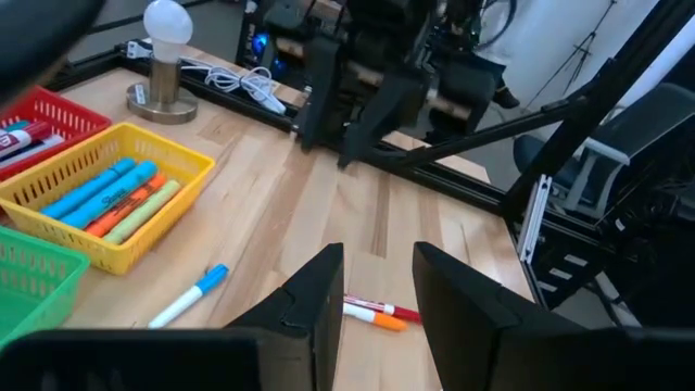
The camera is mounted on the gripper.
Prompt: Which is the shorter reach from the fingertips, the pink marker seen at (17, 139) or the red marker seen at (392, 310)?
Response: red marker

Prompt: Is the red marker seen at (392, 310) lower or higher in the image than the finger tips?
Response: lower

